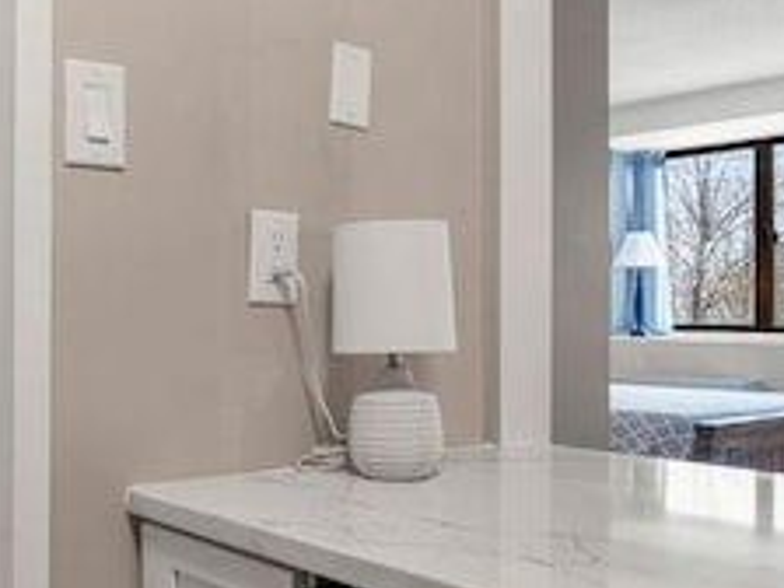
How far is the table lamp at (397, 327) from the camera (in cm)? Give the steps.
Endpoints: (395, 218), (395, 480)
Physical span ~ 32.7 cm
Span in the image = 480 - 218 = 262 px
Focal length ~ 1130 px
Depth = focal length * physical span / span in the image = 1130 * 32.7 / 262 = 141.0 cm
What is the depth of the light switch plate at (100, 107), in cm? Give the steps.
Endpoints: (95, 61), (95, 169)
Physical span ~ 12.9 cm
Span in the image = 169 - 61 = 108 px
Depth = focal length * physical span / span in the image = 1130 * 12.9 / 108 = 135.0 cm
